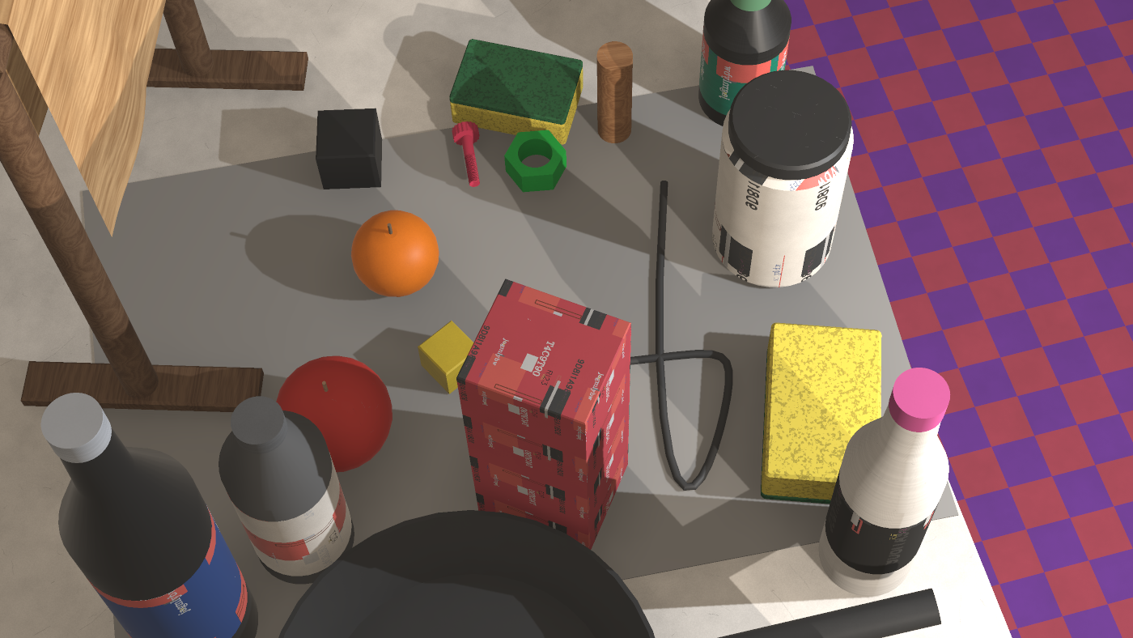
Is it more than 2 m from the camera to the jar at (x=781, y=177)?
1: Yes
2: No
2
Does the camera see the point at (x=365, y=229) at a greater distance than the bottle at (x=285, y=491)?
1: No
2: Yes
2
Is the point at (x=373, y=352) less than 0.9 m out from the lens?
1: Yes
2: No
2
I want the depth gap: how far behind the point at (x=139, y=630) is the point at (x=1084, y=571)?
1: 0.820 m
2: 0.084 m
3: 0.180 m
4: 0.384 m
1
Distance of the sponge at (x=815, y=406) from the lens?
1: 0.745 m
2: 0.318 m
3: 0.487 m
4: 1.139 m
4
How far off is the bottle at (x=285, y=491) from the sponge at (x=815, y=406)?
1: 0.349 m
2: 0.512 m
1
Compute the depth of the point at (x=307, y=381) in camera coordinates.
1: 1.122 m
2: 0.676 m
1
